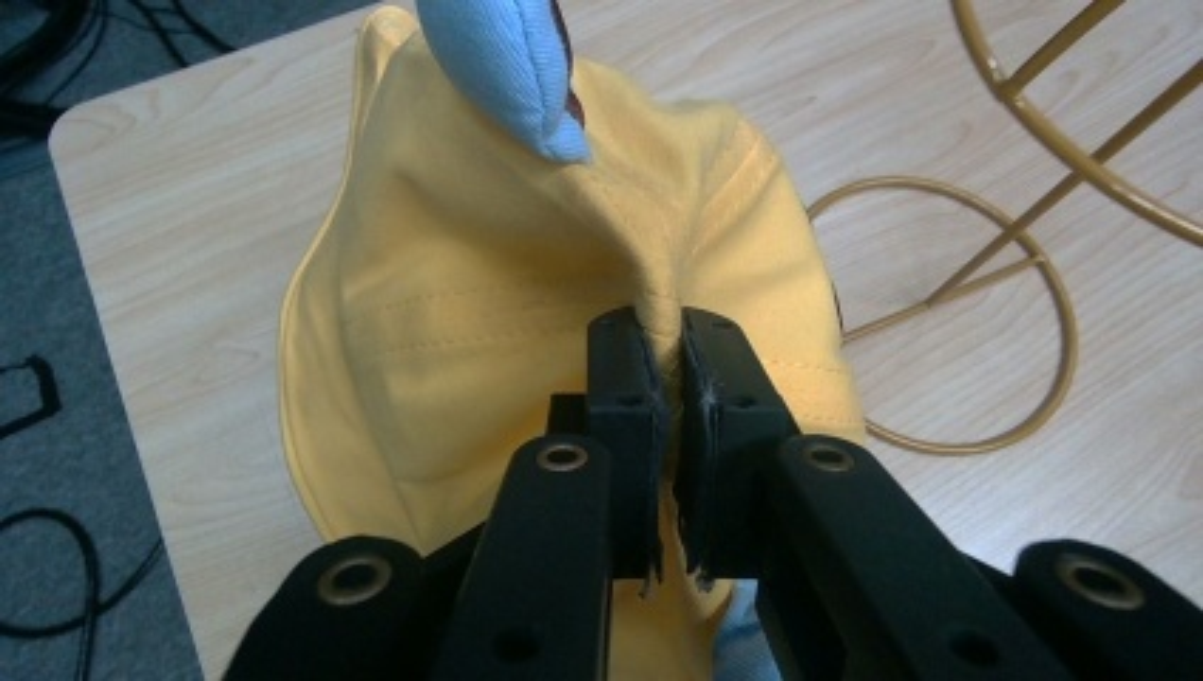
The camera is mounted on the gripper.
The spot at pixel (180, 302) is 0.0 centimeters above the table.
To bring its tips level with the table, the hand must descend 19.5 centimeters.
